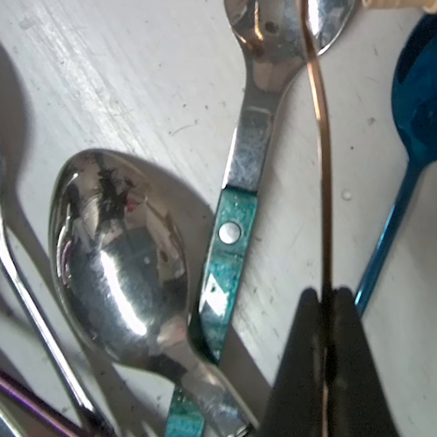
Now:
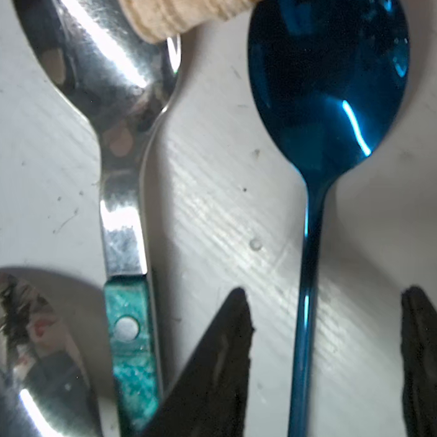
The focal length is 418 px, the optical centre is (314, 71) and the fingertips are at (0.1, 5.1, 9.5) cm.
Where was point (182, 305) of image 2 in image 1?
[267, 227]
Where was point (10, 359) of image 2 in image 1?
[101, 228]
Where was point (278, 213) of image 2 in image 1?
[374, 175]
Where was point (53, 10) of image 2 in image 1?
out of view
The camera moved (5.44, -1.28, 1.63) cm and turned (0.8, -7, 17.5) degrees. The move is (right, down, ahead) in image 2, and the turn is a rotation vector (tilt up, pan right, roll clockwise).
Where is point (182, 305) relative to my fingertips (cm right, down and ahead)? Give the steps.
Match in image 1: (267, 227)
Lens distortion: small
Without the rotation = (267, 227) rotated by (-0.8, 7, -17.5) degrees = (368, 233)
Disparity in x = 368 - 182 = 186 px
Pixels from centre = 368 - 314 = 54 px
Depth = (focal length * move right - pixels from centre * move ahead) / disparity = (418 * 5.44 - 54 * 1.63) / 186 = (2273.92 - 88.02) / 186 = 2185.9 / 186 = 11.8 cm
Right of the camera ≈ -3.7 cm
Down from the camera ≈ 6.2 cm
From the fingertips = (right, down, depth) - fingertips = (-3.7, 6.2, 11.8) - (0.1, 5.1, 9.5) = (-3.8, 1.1, 2.3) cm
Between the fingers? no
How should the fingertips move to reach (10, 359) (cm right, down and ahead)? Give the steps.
Match in image 1: (101, 228)
Lens distortion: small
Without the rotation = (101, 228) rotated by (-0.8, 7, -17.5) degrees = (214, 275)
Disparity in x = 214 - 10 = 204 px
Pixels from centre = 214 - 314 = -100 px
Depth = (focal length * move right - pixels from centre * move ahead) / disparity = (418 * 5.44 - (-100) * 1.63) / 204 = (2273.92 - (-163)) / 204 = 2436.92 / 204 = 11.9 cm
Right of the camera ≈ -8.7 cm
Down from the camera ≈ 7.7 cm
From the fingertips = (right, down, depth) - fingertips = (-8.7, 7.7, 11.9) - (0.1, 5.1, 9.5) = (-8.8, 2.6, 2.4) cm
Between the fingers? no
